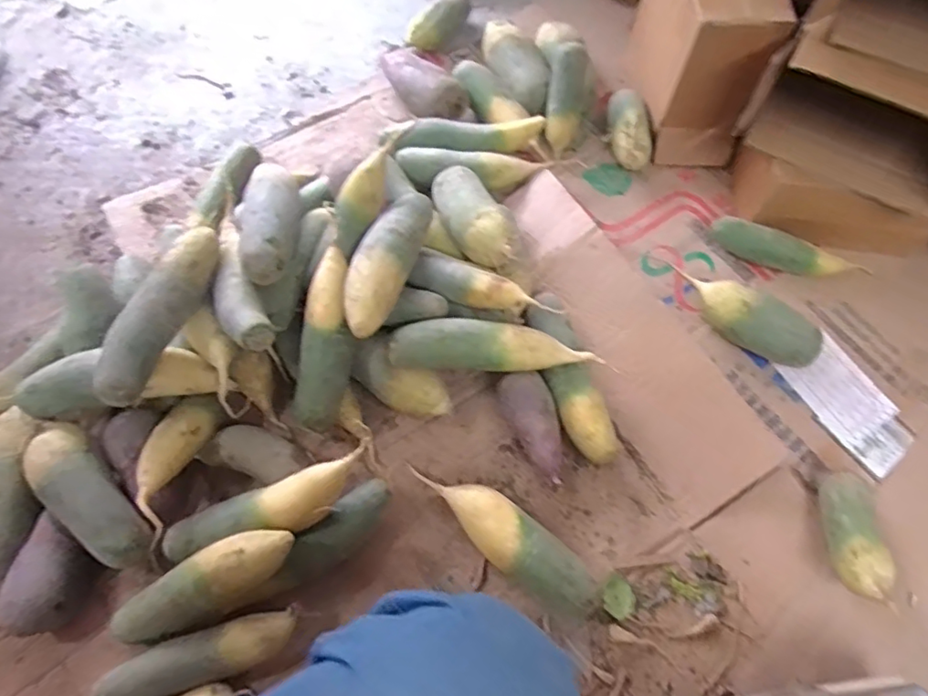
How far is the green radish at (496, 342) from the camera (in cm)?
68.2
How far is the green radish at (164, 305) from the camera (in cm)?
62.2
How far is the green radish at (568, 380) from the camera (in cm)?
73.9
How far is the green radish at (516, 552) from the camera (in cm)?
65.8
